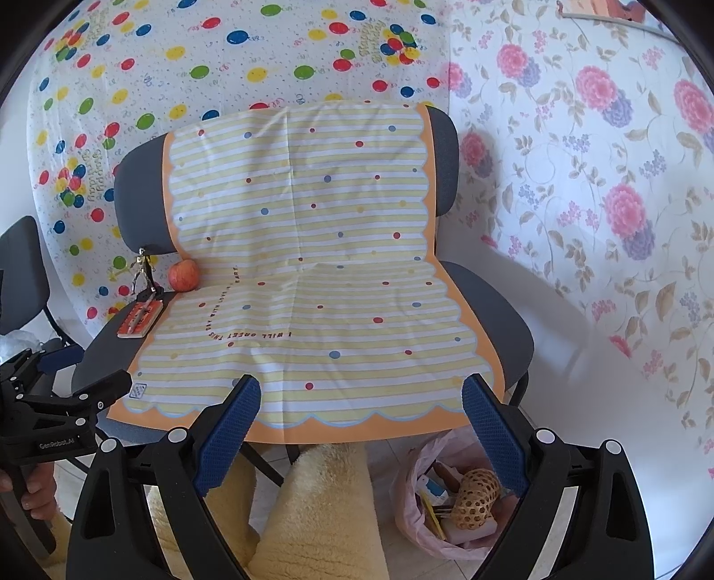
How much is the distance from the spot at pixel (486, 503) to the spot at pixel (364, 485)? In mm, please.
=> Roughly 242 mm
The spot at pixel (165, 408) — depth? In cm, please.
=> Roughly 28.2 cm
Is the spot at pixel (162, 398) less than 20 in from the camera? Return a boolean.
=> True
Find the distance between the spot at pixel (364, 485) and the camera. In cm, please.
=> Roughly 33.5 cm
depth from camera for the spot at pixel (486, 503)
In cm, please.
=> Roughly 36.1 cm
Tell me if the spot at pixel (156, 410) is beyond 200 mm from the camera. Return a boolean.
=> True
